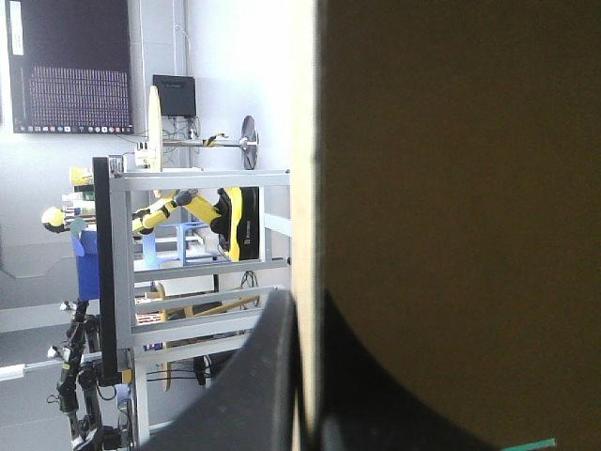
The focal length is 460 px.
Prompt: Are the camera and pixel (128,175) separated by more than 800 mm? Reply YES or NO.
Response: YES

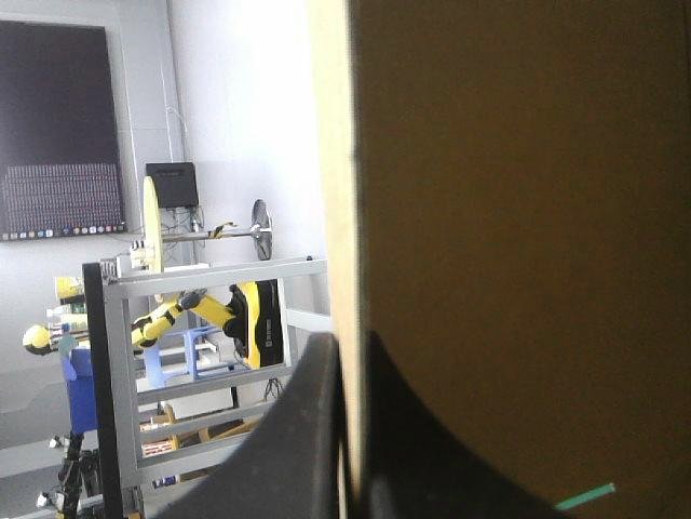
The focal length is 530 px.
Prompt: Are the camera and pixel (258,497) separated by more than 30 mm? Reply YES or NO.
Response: YES

